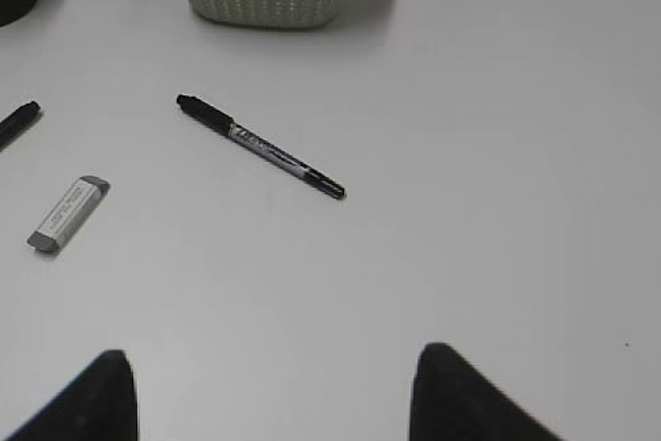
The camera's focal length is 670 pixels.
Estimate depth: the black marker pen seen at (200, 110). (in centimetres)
45.8 cm.

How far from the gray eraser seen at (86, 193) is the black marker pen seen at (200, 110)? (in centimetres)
9.9 cm.

